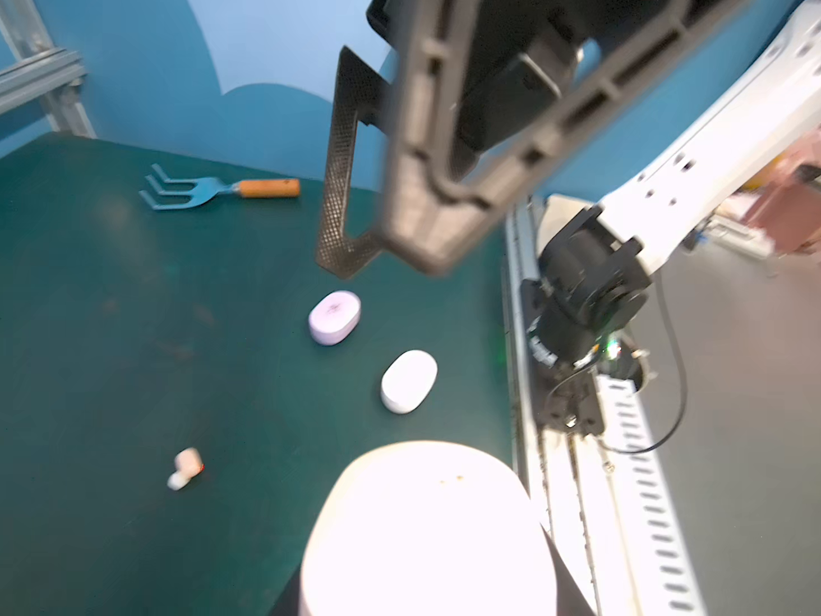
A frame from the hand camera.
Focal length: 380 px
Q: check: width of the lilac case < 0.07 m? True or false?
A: true
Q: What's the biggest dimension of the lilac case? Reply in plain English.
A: The length of the lilac case is about 0.063 m.
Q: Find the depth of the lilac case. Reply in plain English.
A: Seen from the camera, the lilac case lies at a depth of 0.391 m.
